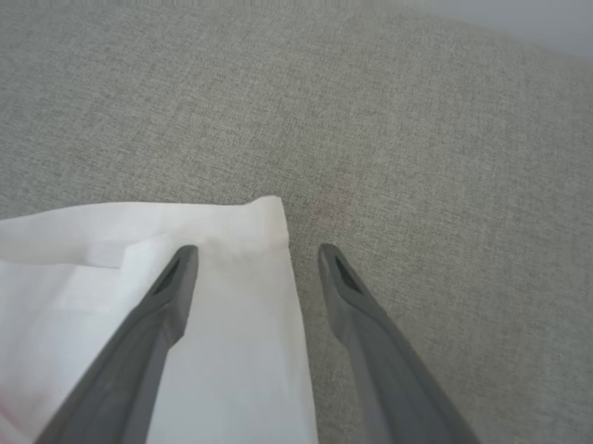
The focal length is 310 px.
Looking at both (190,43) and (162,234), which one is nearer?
(162,234)

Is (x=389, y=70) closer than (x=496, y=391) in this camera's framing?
No

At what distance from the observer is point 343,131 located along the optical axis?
0.14 meters

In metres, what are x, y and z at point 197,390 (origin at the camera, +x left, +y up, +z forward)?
(0.034, -0.058, 0.101)

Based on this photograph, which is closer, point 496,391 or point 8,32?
point 496,391

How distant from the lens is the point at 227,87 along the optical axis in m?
0.14

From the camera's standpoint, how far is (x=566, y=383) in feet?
0.39

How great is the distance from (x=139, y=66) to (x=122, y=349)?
132 millimetres

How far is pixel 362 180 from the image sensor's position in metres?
0.13

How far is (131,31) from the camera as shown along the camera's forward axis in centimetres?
14.3

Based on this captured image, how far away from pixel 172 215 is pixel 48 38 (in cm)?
12.2

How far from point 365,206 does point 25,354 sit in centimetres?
13.6

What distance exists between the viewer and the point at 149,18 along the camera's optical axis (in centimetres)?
14.7

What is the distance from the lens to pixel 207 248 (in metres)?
0.11

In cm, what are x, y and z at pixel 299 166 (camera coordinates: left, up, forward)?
(-0.1, 2.4, 12.9)

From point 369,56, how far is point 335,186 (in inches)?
2.87

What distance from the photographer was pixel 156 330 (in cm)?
7.1

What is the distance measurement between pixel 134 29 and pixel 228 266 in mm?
132

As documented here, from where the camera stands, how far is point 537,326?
122mm

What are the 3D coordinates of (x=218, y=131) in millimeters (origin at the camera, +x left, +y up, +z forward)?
(34, 40, 131)

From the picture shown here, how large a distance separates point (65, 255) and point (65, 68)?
0.10m
